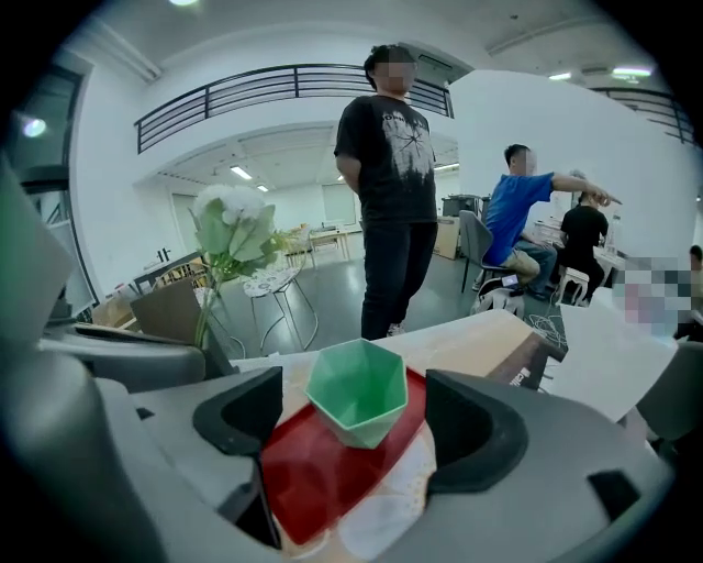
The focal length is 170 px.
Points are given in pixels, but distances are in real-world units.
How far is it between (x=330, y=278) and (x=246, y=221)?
210.4cm

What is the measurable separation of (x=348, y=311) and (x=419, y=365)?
132.6cm

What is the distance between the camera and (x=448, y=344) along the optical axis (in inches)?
8.78

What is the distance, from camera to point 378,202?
0.590 m

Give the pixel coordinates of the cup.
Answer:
(357, 390)

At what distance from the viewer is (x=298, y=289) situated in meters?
2.069

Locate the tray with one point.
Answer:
(320,472)

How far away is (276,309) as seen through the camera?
1.696 metres

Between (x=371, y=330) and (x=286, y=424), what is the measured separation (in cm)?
67.3

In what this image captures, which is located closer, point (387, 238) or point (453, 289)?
point (387, 238)

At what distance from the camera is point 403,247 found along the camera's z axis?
2.083 ft

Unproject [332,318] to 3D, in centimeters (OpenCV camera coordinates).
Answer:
(-18.1, 29.7, 145.6)

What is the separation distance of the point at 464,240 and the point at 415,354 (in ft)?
4.646

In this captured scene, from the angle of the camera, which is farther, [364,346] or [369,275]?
[369,275]

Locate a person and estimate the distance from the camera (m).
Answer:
(394, 177), 0.541 m

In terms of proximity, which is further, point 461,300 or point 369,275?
point 461,300

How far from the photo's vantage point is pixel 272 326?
56.43 inches

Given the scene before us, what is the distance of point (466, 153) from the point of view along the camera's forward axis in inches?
88.44

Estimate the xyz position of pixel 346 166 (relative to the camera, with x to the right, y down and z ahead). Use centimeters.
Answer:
(-2.4, -48.5, 59.5)

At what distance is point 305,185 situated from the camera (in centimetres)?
422.4
